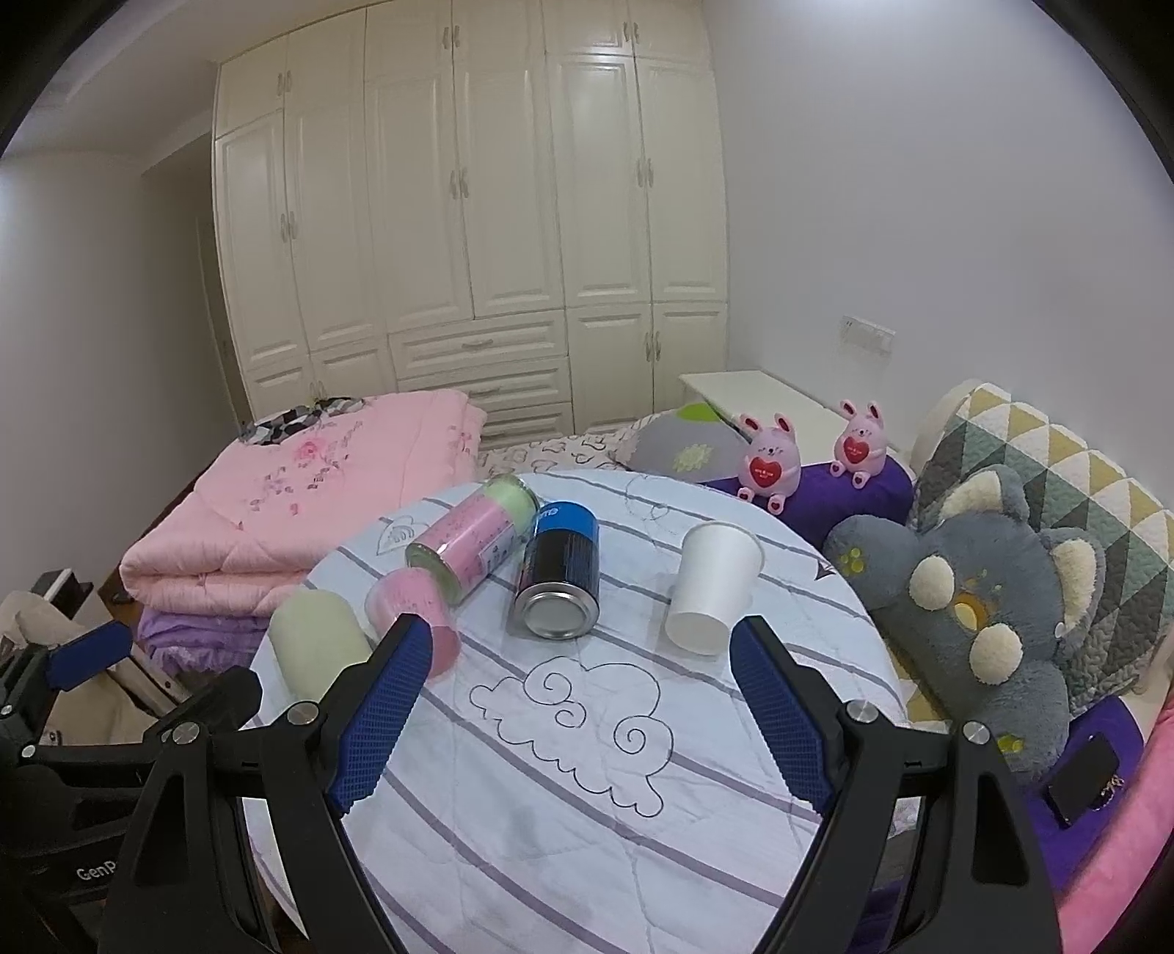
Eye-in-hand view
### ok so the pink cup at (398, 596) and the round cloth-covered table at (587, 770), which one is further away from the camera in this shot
the pink cup

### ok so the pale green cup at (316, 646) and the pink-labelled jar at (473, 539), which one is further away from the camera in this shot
the pink-labelled jar

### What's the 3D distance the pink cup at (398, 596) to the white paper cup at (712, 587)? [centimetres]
about 23.3 centimetres

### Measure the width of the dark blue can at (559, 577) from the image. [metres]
about 0.061 metres

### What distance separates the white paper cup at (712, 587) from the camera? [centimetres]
about 31.1 centimetres

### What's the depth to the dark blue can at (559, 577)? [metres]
about 0.329 metres

